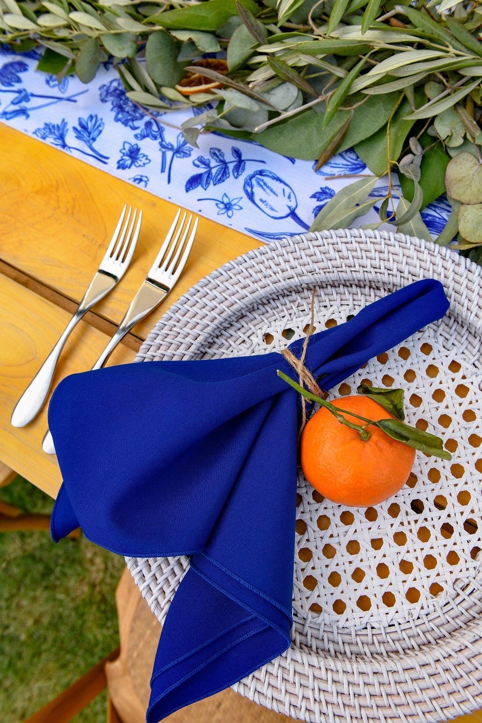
In the real world, how wide is the orange fruit at (354, 455) (centimeters)?

roughly 6.4 centimetres

length the silver fork at (150, 290) please
Answer in centimeters.

roughly 22.1 centimetres

Tell me the distance from the viewpoint to the silver fork at (150, 290). Answer in centimeters.

roughly 45.5 centimetres

